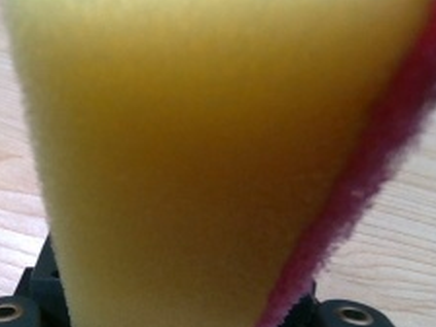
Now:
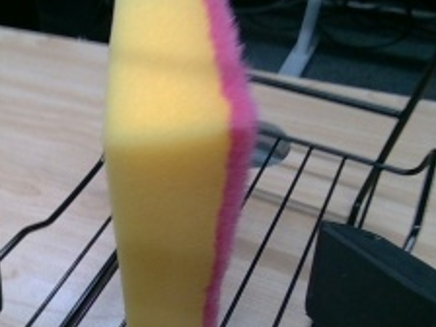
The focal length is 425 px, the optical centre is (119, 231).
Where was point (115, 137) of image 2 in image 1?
moved
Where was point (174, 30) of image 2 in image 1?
out of view
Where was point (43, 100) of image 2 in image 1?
out of view
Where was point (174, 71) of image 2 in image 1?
out of view
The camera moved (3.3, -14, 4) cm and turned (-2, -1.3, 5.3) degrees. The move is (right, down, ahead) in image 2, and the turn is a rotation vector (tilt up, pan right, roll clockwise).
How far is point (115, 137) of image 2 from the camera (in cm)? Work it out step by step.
Same point in image 1: it moved, so can't triangulate
Depth by eye: about 8.3 cm
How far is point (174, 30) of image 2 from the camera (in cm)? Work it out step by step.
Same point in image 1: out of view, so can't triangulate
Depth by eye: about 10.1 cm
